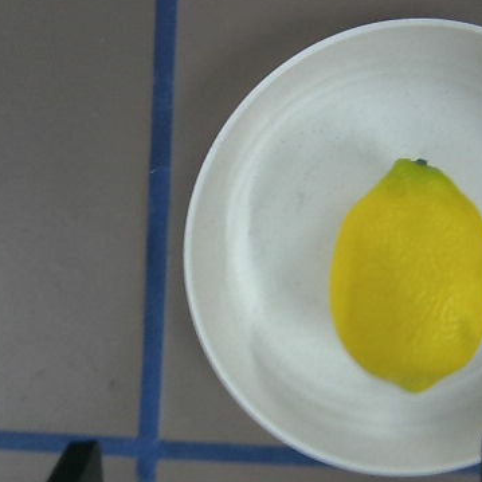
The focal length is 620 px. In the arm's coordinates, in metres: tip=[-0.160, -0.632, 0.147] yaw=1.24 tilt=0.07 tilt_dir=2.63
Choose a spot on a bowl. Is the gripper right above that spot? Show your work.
Bowl: pixel (451, 93)
Going straight down, the gripper lands at: (264, 337)
Offset right in the image ≈ 0.087 m
Offset up in the image ≈ 0.111 m
Image right, in the arm's axes = (cos(yaw), sin(yaw)) = (cos(1.24), sin(1.24)) = (0.325, 0.946)
Image up, in the arm's axes = (-sin(yaw), cos(yaw)) = (-0.946, 0.325)
Move = offset right × image right + offset up × image up = 0.087 × (0.325, 0.946) + 0.111 × (-0.946, 0.325) = (-0.077, 0.118) m
New position = tip + move = (-0.160, -0.632) + (-0.077, 0.118) = (-0.237, -0.514) m
Length of the move = √((-0.077)² + 0.118²) = 0.141 m
Lined up (within 0.02 m)? 0.141 ≥ 0.02, so no
